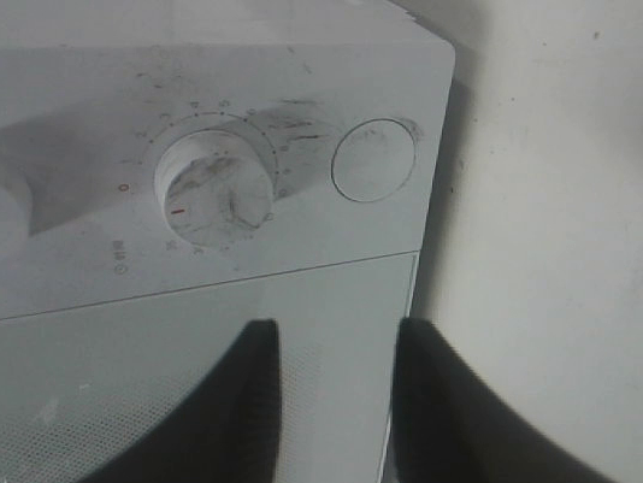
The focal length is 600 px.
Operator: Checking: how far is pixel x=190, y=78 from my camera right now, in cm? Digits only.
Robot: 18.9
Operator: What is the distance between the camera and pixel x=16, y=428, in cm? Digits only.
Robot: 23.9
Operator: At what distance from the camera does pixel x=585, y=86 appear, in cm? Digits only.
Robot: 18.6
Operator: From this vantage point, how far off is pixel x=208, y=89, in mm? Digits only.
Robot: 192
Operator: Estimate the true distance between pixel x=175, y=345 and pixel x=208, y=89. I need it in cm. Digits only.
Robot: 10.7
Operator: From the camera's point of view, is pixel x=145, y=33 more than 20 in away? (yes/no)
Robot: no
